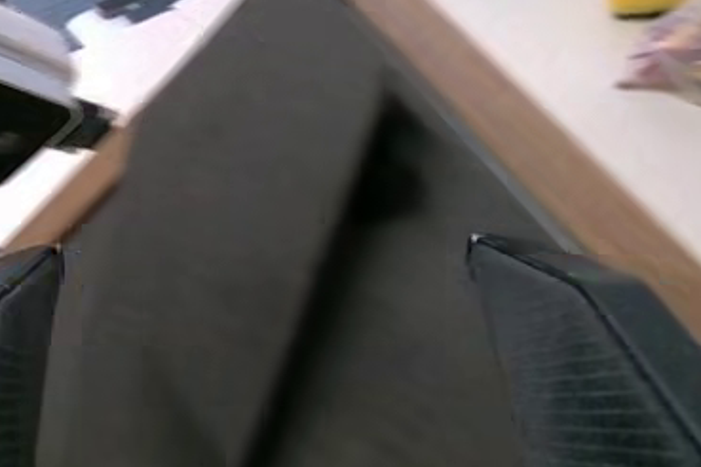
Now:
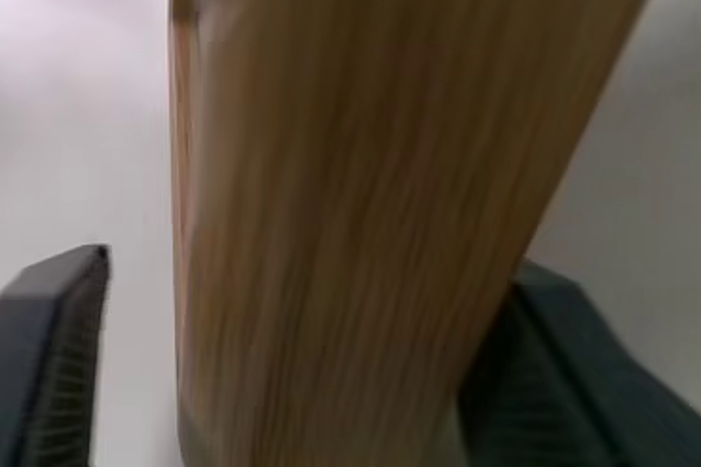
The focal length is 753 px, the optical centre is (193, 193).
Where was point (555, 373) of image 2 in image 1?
on the gripper
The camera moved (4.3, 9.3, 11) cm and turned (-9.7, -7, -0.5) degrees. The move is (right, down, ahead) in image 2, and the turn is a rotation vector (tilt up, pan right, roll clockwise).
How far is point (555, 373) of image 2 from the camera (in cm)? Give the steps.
In image 1: it moves with the camera, so can't triangulate
Estimated depth ≈ 6.5 cm
